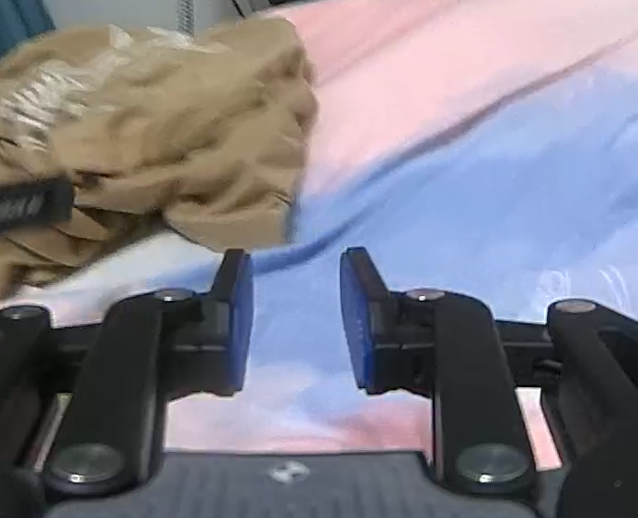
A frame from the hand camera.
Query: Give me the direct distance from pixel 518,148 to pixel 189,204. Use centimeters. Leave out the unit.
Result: 19.6
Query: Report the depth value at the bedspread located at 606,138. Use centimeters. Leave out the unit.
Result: 32.8
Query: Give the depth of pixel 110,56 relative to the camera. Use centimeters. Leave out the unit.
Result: 51.7
